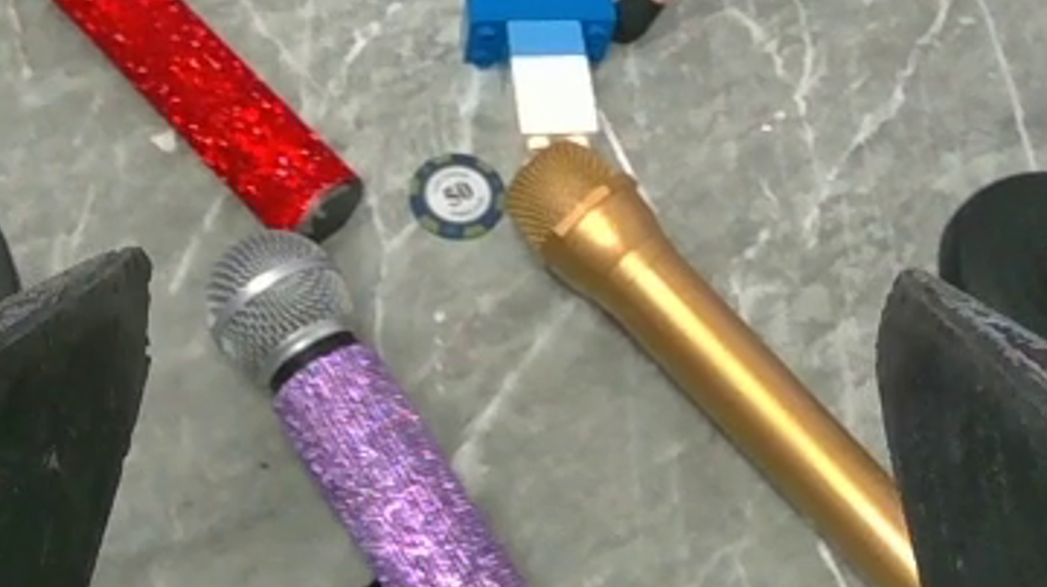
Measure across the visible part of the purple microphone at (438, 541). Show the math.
True size ≈ 3.9 cm
Edges: (377, 579), (481, 515)
Size in pixels = √((481 − 377)² + (579 − 515)²) = 122 px
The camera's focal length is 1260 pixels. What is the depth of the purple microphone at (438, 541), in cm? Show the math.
Distance from the camera = focal length × true size ÷ size in pixels = 1260 × 3.9 ÷ 122 = 40.3 cm
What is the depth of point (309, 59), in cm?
54.7
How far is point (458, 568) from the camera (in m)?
0.402
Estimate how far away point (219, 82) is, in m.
0.491
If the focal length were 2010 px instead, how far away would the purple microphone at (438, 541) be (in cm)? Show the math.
Distance from the camera = focal length × true size ÷ size in pixels = 2010 × 3.9 ÷ 122 = 64.3 cm
